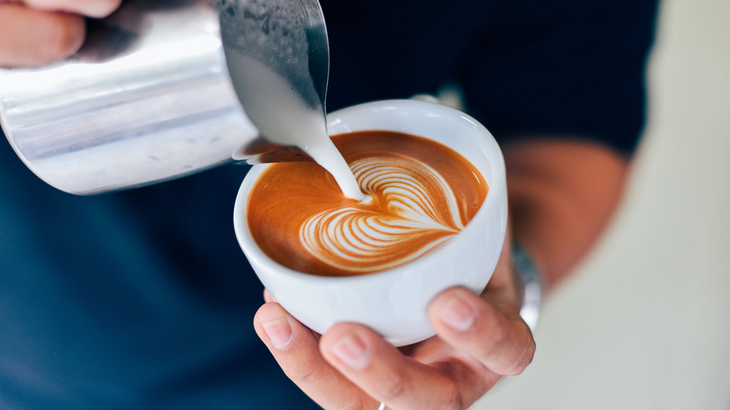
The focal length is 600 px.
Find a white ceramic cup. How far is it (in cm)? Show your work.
Pixel: (409, 279)
Opposite edges: (303, 323), (492, 137)
Size in pixels = √((492 − 303)² + (323 − 137)²) = 265 px
True size ≈ 8.7 cm
Depth = focal length × true size ÷ size in pixels = 600 × 8.7 ÷ 265 = 19.7 cm
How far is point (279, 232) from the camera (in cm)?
22.2
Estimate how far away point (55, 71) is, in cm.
17.1
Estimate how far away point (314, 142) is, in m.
0.214
